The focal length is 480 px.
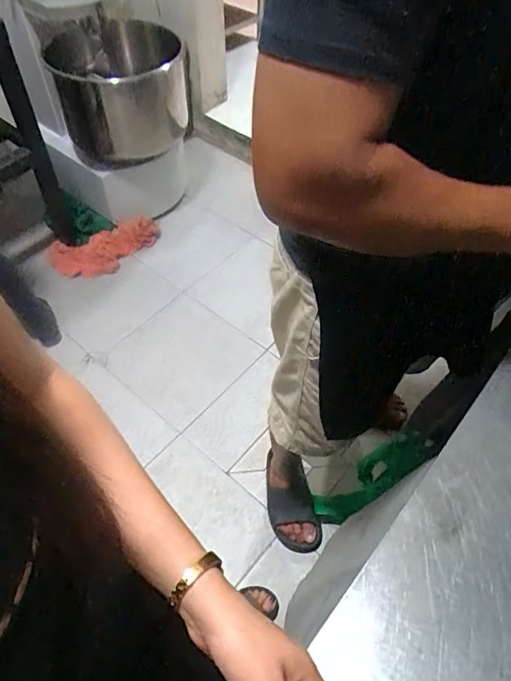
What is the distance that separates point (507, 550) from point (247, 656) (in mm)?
277

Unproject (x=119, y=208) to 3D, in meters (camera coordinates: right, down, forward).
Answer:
(-0.508, -0.491, 1.771)

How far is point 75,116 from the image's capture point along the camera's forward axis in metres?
1.689

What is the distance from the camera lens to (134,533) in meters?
0.329

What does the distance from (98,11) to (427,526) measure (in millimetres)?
1780

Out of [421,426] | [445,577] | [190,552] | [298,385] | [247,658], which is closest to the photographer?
[247,658]

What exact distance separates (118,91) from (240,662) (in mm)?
1729

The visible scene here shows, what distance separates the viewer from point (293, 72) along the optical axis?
36.0 centimetres

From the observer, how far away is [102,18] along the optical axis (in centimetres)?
155.3

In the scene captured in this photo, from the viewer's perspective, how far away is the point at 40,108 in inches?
67.58

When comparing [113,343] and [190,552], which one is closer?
[190,552]

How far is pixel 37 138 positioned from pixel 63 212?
0.261m

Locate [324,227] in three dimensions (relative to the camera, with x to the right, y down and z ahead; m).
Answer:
(0.093, -0.153, 0.647)

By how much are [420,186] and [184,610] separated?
421 millimetres

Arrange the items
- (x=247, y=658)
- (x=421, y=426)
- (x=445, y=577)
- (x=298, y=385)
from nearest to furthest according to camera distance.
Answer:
(x=247, y=658) → (x=445, y=577) → (x=298, y=385) → (x=421, y=426)

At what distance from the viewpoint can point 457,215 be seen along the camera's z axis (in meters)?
0.498

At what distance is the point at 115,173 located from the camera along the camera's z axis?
1.710 metres

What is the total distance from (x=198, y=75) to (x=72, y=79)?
2.996 ft

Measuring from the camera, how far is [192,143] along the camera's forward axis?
6.908 feet

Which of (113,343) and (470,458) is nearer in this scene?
(470,458)

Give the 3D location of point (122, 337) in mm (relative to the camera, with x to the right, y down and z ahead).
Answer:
(-444, -9, 1589)

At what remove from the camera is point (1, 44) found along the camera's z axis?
148.5 cm
